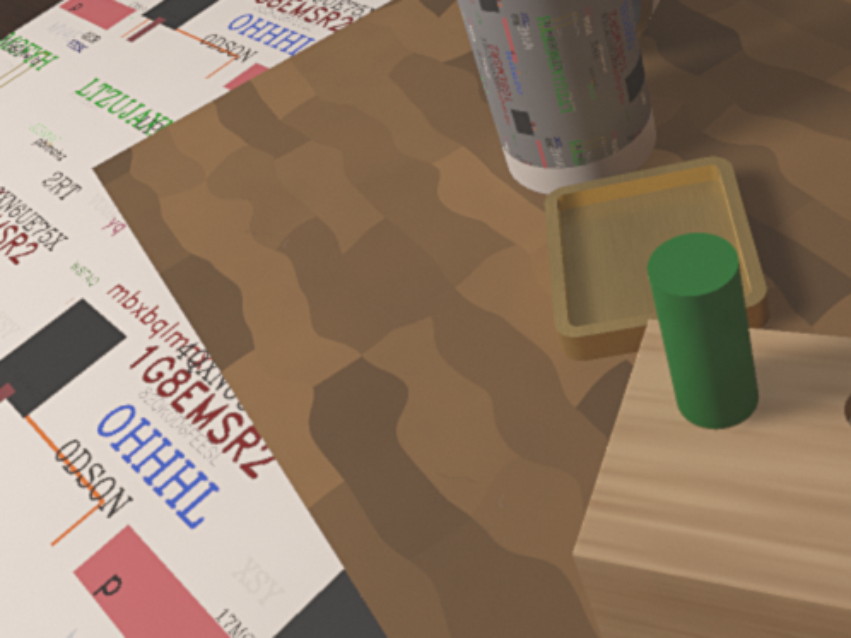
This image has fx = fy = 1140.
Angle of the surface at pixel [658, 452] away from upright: 90 degrees
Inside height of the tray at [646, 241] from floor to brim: 8 millimeters
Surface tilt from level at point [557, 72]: 90 degrees
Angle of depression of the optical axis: 43 degrees
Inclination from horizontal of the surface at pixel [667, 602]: 90 degrees
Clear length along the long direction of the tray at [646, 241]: 75 millimeters
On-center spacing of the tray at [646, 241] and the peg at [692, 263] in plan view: 118 millimeters
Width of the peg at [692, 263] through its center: 22 millimeters
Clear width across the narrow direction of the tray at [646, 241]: 65 millimeters
